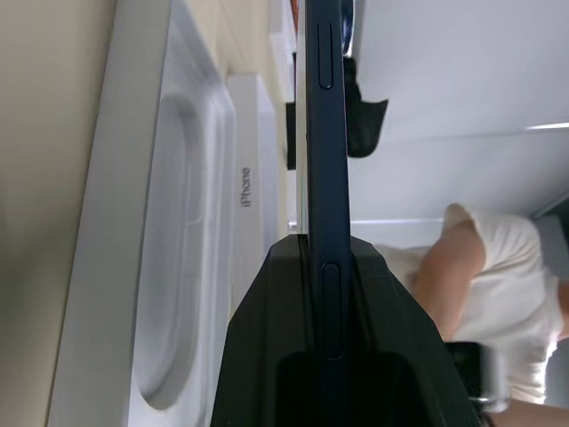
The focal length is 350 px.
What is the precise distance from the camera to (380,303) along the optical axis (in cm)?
6.4

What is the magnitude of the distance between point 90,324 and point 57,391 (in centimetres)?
1.8

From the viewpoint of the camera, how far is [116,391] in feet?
0.310

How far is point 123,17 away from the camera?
11.7cm

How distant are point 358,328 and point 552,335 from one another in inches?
40.71

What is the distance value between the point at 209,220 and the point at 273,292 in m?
0.148

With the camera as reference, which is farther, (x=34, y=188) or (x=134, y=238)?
(x=134, y=238)

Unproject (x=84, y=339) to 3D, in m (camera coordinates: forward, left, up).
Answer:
(0.093, 0.054, -0.033)

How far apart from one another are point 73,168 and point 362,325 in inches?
3.45

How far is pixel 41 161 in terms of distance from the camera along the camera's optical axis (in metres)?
0.086

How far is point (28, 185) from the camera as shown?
0.082 m

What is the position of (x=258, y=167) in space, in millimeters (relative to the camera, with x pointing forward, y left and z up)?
(265, 20, 37)

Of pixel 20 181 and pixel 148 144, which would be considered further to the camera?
pixel 148 144

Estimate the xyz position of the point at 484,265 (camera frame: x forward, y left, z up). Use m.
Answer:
(0.788, -0.457, -0.113)

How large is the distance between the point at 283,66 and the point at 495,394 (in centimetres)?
51.9

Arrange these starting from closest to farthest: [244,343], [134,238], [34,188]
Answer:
1. [244,343]
2. [34,188]
3. [134,238]

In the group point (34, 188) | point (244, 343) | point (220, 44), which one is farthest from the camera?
point (220, 44)

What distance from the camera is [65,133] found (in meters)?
0.094

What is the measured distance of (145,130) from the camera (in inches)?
4.60

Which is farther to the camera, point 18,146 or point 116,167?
point 116,167

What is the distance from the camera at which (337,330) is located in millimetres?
67

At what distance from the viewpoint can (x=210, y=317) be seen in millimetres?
194

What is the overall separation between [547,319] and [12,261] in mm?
1056
